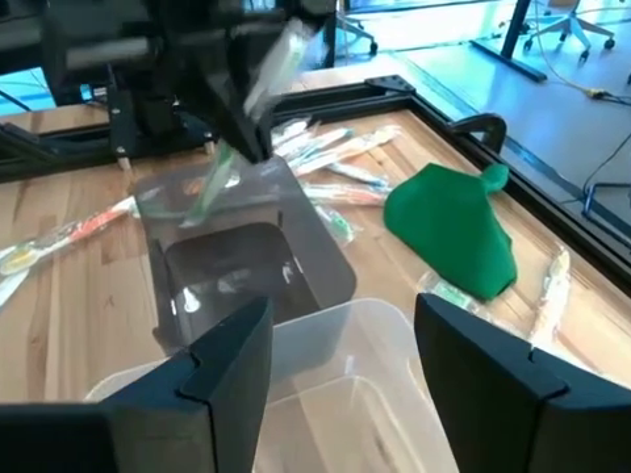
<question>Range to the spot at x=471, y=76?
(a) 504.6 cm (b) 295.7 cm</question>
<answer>b</answer>
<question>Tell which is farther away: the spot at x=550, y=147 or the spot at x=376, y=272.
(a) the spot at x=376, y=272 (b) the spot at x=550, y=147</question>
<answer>b</answer>
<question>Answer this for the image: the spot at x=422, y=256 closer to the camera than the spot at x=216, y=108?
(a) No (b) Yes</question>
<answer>a</answer>
